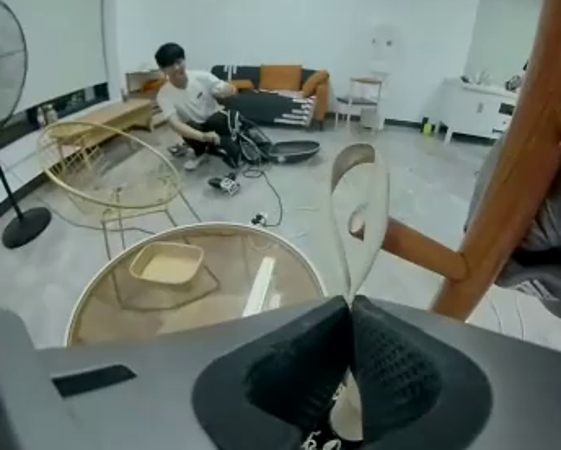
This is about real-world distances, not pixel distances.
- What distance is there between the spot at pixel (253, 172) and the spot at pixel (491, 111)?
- 11.8 ft
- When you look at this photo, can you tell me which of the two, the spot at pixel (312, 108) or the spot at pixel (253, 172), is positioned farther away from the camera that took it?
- The spot at pixel (312, 108)
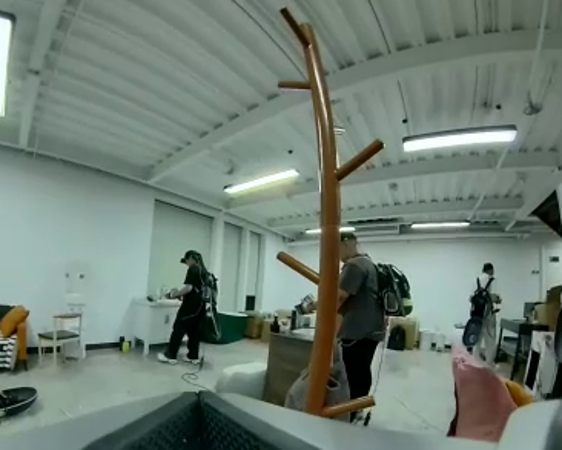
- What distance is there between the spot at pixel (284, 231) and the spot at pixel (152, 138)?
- 15.3 ft
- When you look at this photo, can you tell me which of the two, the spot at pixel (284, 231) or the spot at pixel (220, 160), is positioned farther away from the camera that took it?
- The spot at pixel (284, 231)
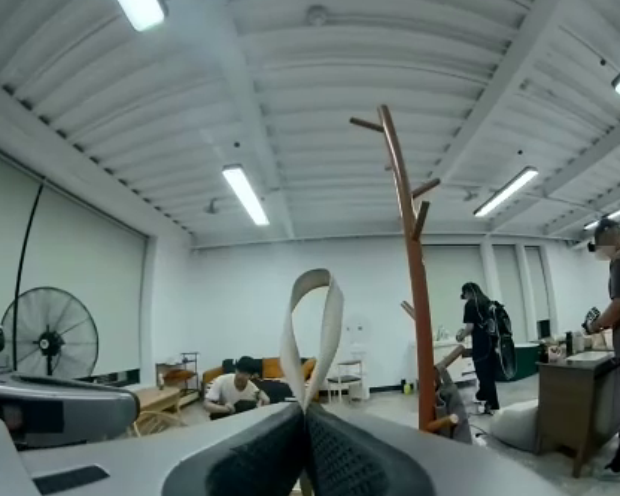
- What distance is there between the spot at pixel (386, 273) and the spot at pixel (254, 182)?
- 10.2 ft
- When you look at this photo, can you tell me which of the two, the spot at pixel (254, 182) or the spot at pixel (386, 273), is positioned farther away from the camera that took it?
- The spot at pixel (386, 273)
